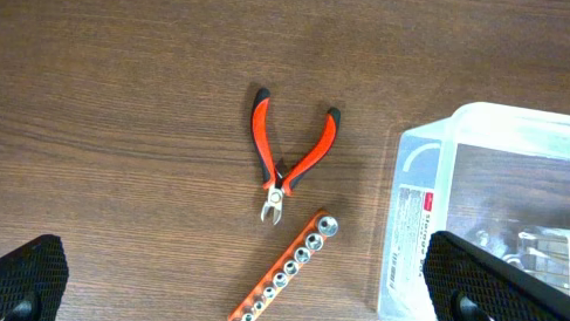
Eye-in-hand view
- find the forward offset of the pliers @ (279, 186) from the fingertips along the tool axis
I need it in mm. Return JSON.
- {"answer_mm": 188}
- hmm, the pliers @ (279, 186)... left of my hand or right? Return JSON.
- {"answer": "right"}
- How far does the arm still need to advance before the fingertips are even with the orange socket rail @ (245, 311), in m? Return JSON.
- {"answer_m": 0.135}
